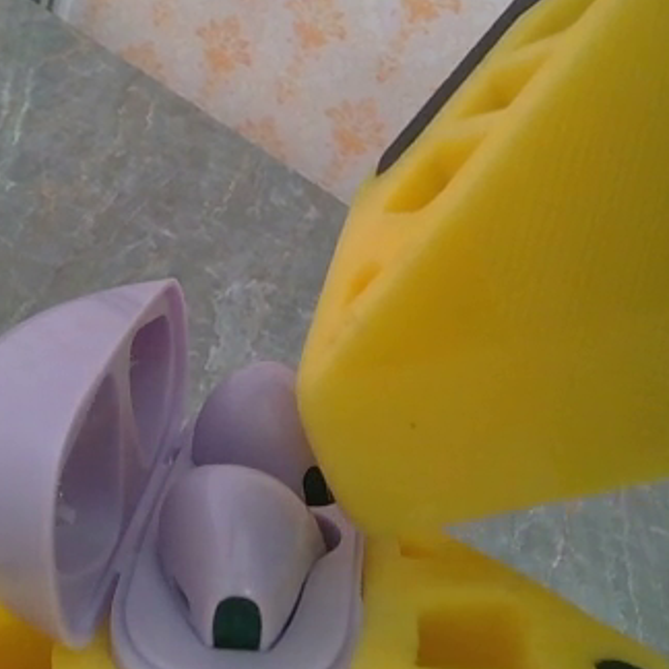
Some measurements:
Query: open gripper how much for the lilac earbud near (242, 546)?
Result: 1.4 centimetres
